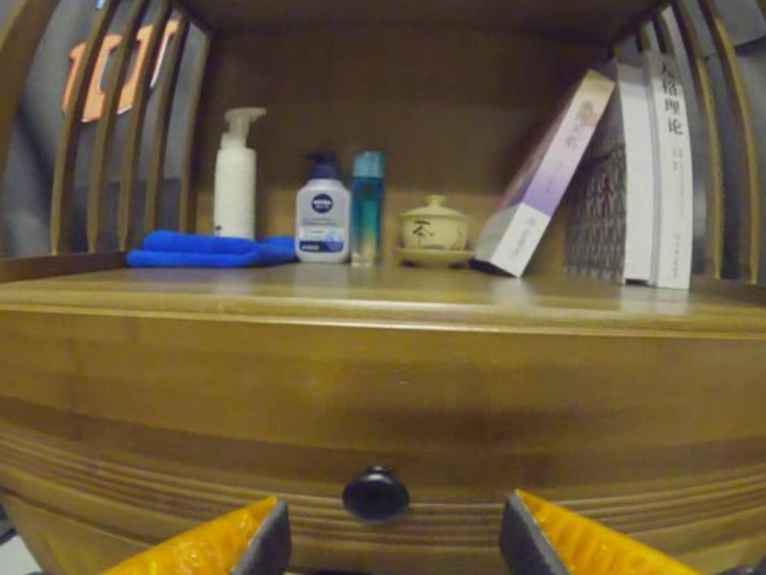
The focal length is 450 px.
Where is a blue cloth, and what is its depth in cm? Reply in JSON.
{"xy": [170, 250], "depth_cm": 37.9}
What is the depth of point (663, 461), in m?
0.172
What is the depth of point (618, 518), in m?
0.178
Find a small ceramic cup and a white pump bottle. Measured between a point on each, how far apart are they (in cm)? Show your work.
Small ceramic cup: pixel (437, 229), depth ≈ 43.0 cm
White pump bottle: pixel (232, 197), depth ≈ 43.4 cm
Difference across the image ≈ 21.7 cm
Depth difference = 43.4 − 43.0 = 0.4 cm
Straight-line distance = √(difference across the image² + depth difference²) = √(21.7² + 0.4²) = 21.7 cm
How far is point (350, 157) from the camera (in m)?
0.496
